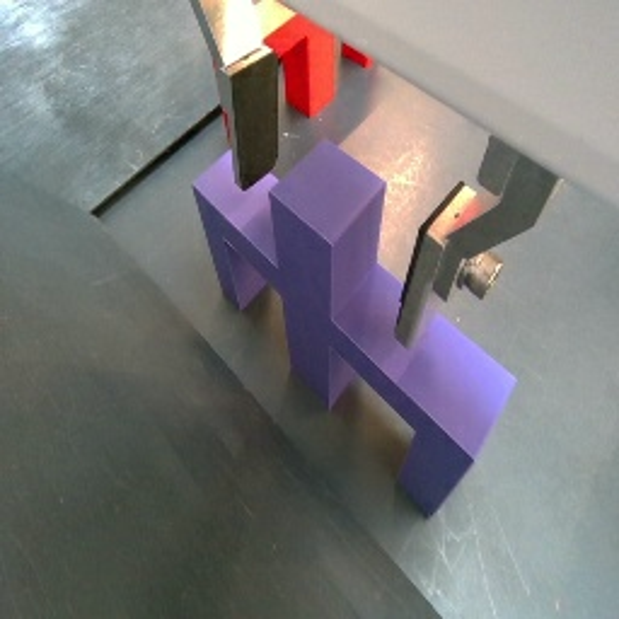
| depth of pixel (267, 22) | 25.2 cm |
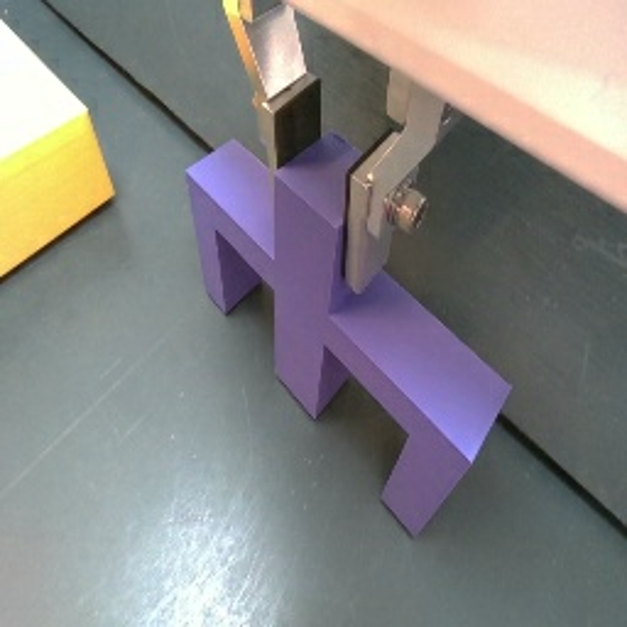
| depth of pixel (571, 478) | 19.6 cm |
